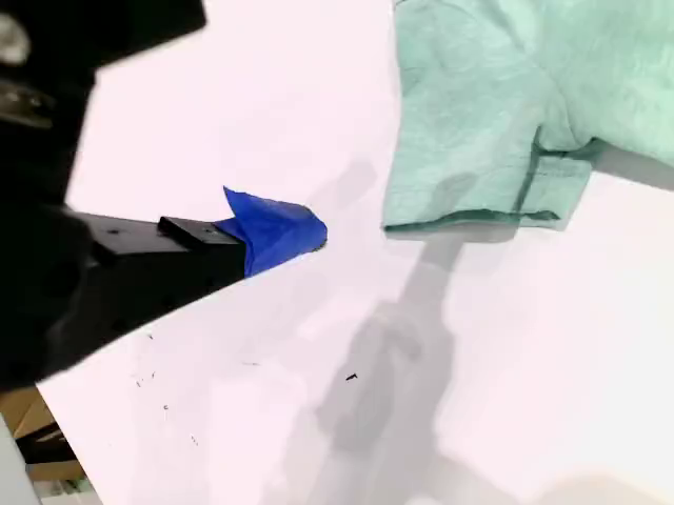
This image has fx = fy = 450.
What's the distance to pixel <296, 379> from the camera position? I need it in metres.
0.177 m

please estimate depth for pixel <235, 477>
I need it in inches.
7.3 in

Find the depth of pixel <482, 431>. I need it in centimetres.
13.1 cm

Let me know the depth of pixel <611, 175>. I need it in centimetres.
12.4 cm

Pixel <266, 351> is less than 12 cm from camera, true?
No

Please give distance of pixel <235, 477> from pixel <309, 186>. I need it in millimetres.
134 mm

